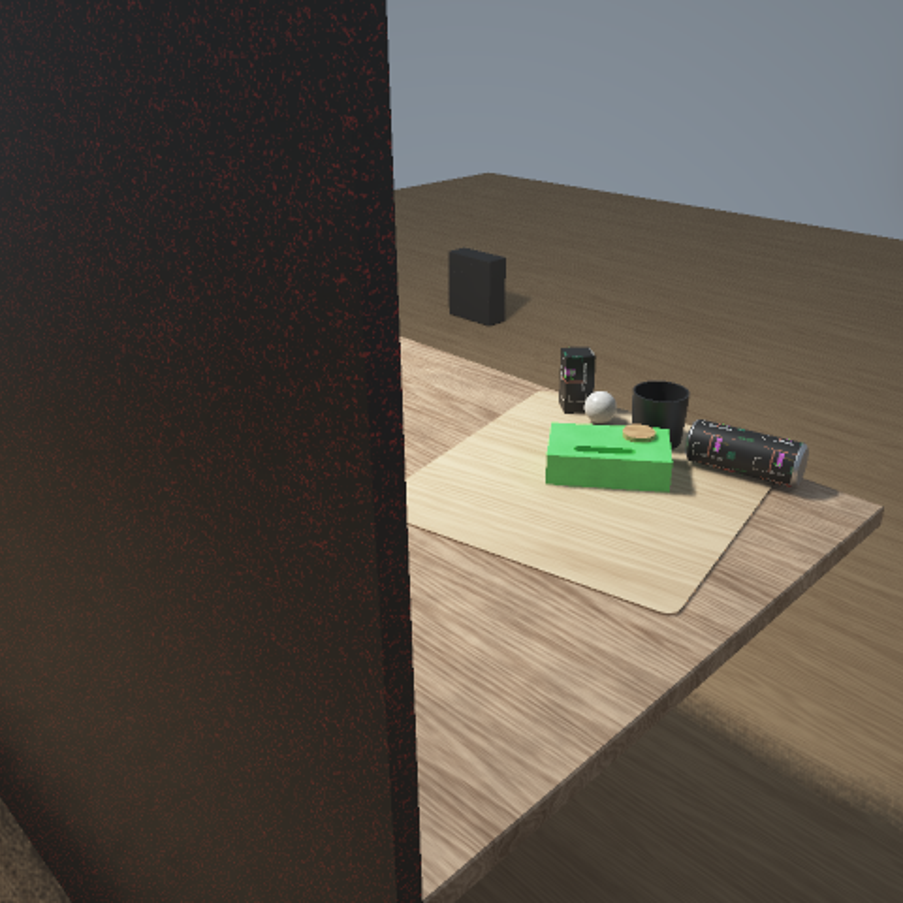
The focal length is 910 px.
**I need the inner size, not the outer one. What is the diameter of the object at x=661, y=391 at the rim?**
2.6 inches

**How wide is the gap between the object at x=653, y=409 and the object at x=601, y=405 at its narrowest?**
1.3 inches

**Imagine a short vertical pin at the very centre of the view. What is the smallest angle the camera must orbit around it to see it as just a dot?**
63°

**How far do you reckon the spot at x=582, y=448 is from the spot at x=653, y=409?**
4.6 inches

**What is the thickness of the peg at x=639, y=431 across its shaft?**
1.5 inches

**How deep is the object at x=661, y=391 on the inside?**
2.6 inches

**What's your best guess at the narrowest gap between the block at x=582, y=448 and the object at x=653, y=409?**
0.6 inches

